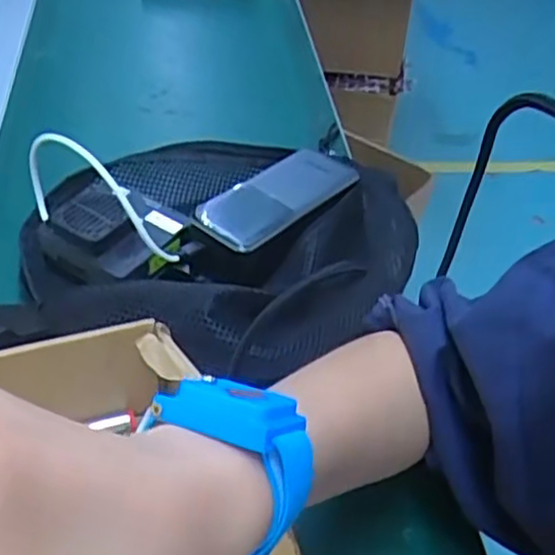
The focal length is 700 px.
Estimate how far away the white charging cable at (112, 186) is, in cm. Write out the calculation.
Edge pixels: (46, 132), (173, 263)
True size ~ 11.4 cm
Apparent size = sqrt((173 - 46)**2 + (263 - 132)**2) = 182 px
Distance = focal length * true size / apparent size = 700 * 11.4 / 182 = 43.8 cm
